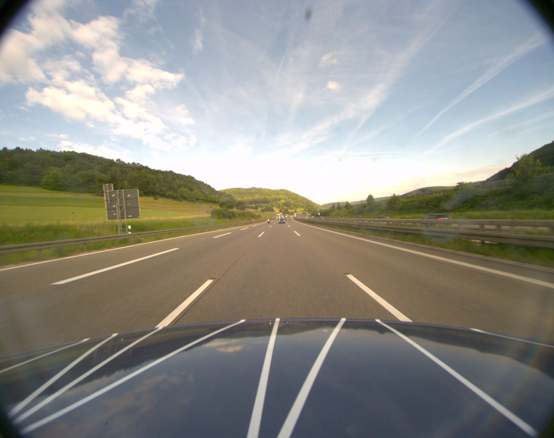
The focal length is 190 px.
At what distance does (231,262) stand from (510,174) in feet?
183

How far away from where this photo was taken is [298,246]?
442 inches

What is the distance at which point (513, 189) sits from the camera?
37.9 m

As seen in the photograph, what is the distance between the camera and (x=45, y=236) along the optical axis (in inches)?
531

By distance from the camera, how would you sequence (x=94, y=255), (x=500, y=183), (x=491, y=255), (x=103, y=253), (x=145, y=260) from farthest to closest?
1. (x=500, y=183)
2. (x=103, y=253)
3. (x=94, y=255)
4. (x=145, y=260)
5. (x=491, y=255)

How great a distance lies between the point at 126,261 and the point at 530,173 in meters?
59.2

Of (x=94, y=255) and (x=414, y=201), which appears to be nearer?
(x=94, y=255)

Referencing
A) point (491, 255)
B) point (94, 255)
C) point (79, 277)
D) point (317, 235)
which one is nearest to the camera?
point (79, 277)

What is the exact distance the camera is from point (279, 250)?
10050 millimetres

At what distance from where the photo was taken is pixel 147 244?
14.2m

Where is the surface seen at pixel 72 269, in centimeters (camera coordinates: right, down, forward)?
(-751, 175, 712)

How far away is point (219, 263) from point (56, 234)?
15766mm

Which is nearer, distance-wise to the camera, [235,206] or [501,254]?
[501,254]

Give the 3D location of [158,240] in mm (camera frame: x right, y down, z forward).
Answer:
(-9856, 1583, 16085)

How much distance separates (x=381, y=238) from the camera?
13.0m

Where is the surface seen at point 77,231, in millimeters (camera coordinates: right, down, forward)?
(-16205, 849, 15736)

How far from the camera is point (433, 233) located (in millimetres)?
8854

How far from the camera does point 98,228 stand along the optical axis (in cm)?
1709

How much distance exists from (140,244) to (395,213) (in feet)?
245

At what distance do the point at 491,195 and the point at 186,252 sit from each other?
2258 inches

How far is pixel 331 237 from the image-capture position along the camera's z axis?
594 inches

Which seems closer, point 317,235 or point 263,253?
point 263,253

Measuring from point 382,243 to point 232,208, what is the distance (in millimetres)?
53580
